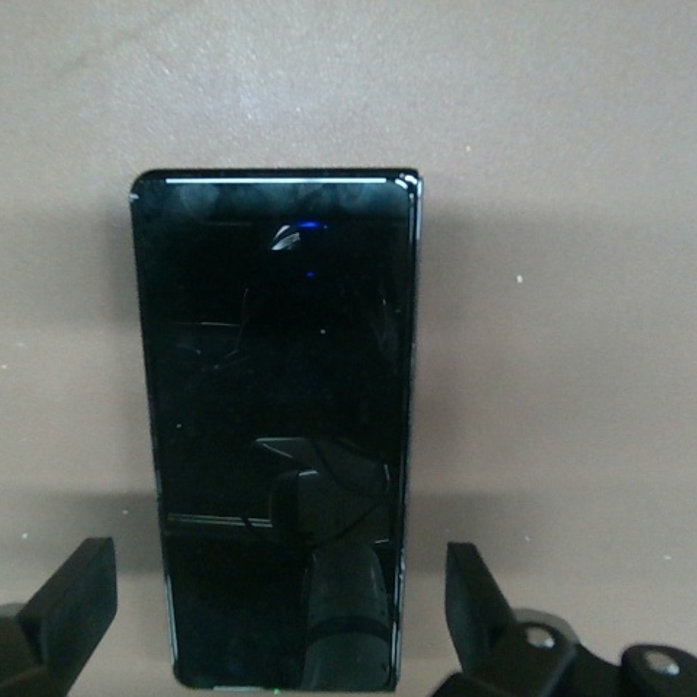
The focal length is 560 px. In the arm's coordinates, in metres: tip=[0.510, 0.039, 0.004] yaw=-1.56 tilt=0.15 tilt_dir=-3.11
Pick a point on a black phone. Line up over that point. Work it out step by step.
Black phone: at (278, 408)
Spot straight below the gripper: (286, 555)
Offset right in the image ≈ -0.001 m
Offset up in the image ≈ 0.046 m
Image right, in the arm's axes = (cos(yaw), sin(yaw)) = (cos(-1.56), sin(-1.56)) = (0.011, -1.000)
Image up, in the arm's axes = (-sin(yaw), cos(yaw)) = (1.000, 0.011)
Move = offset right × image right + offset up × image up = -0.001 × (0.011, -1.000) + 0.046 × (1.000, 0.011) = (0.046, 0.002) m
New position = tip + move = (0.510, 0.039) + (0.046, 0.002) = (0.556, 0.041) m
Length of the move = √(0.046² + 0.002²) = 0.046 m
Lined up already (within 0.02 m)? 0.046 ≥ 0.02, so no
